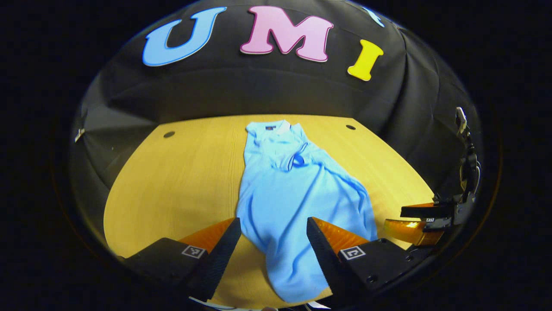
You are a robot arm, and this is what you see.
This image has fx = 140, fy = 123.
Estimate how far from the lens the spot at pixel column 380, row 90 is. Report lengths in inches. Tell me briefly.
Answer:
I'd say 22.3 inches.
Estimate how far from the lens the spot at pixel column 314, row 178 is. Report lengths in inches. Tell me briefly.
Answer:
I'd say 12.4 inches.
Estimate how far from the lens the spot at pixel column 358, row 76 is. Report lengths in inches. Tell me briefly.
Answer:
I'd say 19.8 inches.
Estimate how far from the lens the spot at pixel column 327, row 156 is. Report lengths in inches. Tell me briefly.
Answer:
I'd say 14.6 inches.
